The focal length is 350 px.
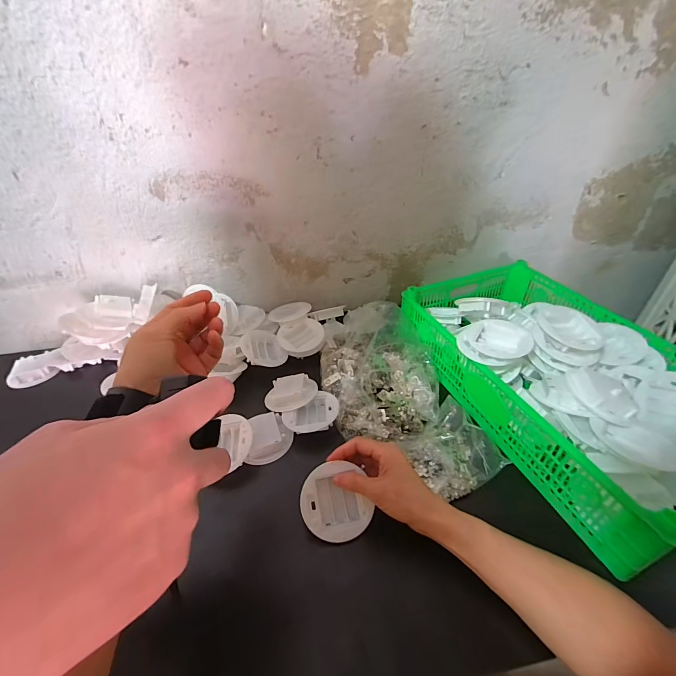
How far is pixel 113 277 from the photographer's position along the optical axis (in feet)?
2.118

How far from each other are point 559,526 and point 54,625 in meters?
0.487

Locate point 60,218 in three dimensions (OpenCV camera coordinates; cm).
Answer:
(-45.8, -19.8, 57.2)

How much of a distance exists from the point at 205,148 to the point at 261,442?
46.0cm

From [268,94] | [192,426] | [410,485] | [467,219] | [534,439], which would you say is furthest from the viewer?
[467,219]

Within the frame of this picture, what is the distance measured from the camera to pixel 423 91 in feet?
1.771

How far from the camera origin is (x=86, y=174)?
21.18 inches

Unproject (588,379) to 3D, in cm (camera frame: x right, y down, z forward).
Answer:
(31.0, 5.2, 42.9)

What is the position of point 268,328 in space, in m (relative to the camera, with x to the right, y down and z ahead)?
(-0.133, -0.018, 0.664)

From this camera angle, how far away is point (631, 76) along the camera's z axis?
0.575 m

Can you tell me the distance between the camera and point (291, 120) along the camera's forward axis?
1.769ft

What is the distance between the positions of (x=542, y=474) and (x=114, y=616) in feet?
1.546

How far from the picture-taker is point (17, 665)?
0.374 feet

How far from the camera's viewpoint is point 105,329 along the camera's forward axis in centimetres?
59.7

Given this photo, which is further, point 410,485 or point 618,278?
point 618,278

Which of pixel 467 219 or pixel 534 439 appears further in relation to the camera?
pixel 467 219

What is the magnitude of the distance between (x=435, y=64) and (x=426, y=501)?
0.607 metres

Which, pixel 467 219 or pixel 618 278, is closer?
pixel 467 219

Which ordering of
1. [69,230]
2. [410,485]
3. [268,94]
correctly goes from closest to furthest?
[410,485]
[268,94]
[69,230]

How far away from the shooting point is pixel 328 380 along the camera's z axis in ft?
1.877

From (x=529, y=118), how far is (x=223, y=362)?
67.4 centimetres

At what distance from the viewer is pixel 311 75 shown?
50.7cm

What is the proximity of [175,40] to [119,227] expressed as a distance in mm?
291
